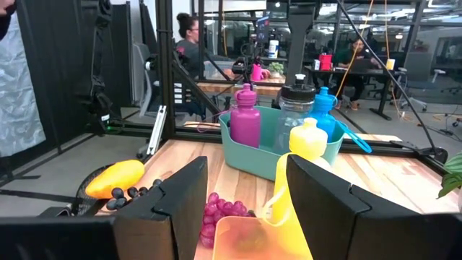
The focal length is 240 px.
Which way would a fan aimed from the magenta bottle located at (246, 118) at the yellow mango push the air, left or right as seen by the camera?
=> Left.
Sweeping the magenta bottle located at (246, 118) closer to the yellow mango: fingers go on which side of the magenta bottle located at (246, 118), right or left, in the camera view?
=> Right.
